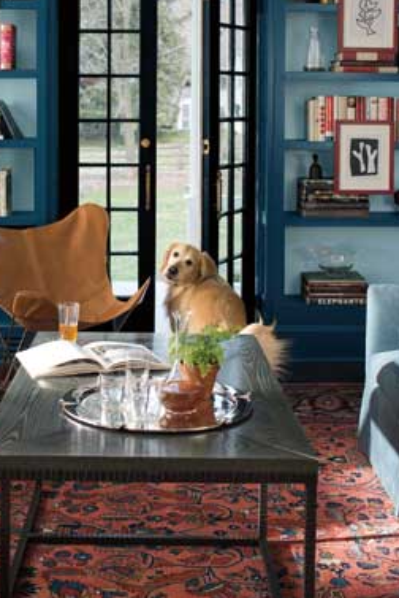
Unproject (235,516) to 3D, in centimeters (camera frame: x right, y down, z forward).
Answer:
(12, 73, 399)

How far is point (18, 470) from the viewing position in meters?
2.80

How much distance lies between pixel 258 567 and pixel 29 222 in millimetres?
3239

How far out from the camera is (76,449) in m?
2.87

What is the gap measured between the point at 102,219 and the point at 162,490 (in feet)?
6.83

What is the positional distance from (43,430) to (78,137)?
402cm

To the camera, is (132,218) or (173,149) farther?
(173,149)

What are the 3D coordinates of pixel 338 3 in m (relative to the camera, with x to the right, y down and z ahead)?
(0.74, -1.56, 6.27)

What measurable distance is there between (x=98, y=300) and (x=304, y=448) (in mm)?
3047

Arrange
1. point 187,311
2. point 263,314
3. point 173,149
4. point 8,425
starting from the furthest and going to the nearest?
point 173,149
point 263,314
point 187,311
point 8,425

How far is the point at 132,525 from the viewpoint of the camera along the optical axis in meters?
3.87

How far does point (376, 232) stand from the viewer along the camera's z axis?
676 cm

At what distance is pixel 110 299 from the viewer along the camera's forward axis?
19.1 feet

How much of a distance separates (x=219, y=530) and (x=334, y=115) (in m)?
3.16

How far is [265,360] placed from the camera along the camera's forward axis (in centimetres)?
394

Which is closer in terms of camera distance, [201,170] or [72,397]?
[72,397]

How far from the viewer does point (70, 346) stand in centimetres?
379

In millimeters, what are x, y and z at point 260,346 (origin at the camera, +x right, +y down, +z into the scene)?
(217, 169, 4225)

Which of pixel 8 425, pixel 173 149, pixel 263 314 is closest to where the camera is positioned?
pixel 8 425

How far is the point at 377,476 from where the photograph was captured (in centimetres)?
449

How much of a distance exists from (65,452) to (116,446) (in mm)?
140

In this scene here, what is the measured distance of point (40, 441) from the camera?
2.94m

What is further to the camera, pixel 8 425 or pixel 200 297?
pixel 200 297
